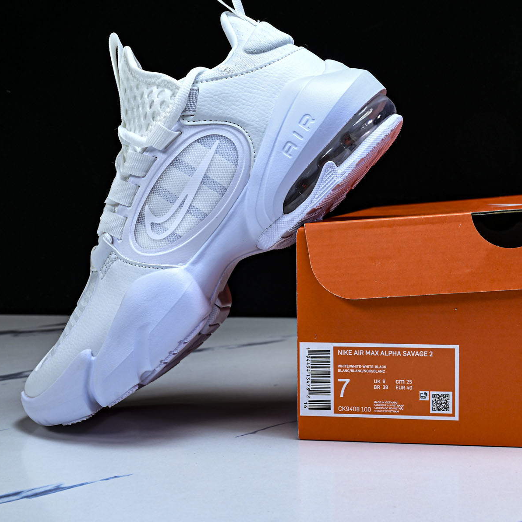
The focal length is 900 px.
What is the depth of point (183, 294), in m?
0.509
